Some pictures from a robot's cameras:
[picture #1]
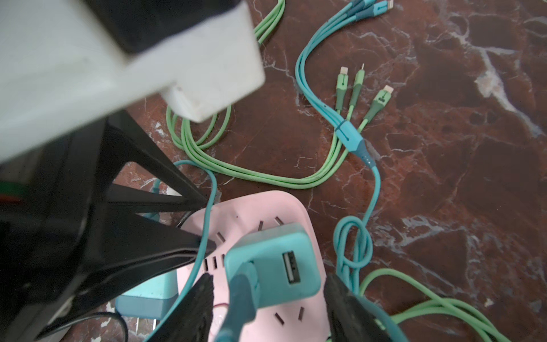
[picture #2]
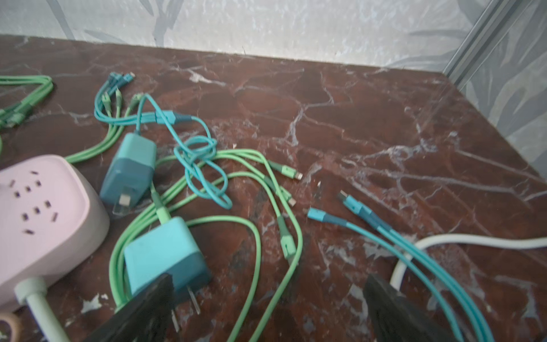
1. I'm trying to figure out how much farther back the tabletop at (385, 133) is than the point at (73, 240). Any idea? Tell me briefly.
5 inches.
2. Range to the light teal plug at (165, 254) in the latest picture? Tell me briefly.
Estimated at 5 inches.
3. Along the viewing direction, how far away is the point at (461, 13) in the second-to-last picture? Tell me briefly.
The camera is 7 inches from the point at (461, 13) in the second-to-last picture.
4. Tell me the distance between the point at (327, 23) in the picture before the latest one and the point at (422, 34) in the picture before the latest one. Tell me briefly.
About 4 inches.
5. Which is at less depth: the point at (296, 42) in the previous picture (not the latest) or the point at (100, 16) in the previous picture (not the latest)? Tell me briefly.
The point at (100, 16) in the previous picture (not the latest), it seems.
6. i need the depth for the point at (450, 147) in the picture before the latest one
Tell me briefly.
Maybe 6 inches.
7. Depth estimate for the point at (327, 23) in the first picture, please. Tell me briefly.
It's 8 inches away.
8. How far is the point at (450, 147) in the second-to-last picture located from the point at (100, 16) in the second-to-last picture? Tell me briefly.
Roughly 9 inches.
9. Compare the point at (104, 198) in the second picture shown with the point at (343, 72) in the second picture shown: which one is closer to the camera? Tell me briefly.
Looks like the point at (104, 198) in the second picture shown.
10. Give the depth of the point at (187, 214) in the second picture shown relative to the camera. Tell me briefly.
About 7 inches from the camera.
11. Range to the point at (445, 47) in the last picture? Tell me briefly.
Estimated at 15 inches.
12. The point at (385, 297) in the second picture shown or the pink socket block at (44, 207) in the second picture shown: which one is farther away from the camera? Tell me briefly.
It would be the pink socket block at (44, 207) in the second picture shown.
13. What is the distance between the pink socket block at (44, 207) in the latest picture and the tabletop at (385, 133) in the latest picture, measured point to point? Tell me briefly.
The distance is about 13 inches.
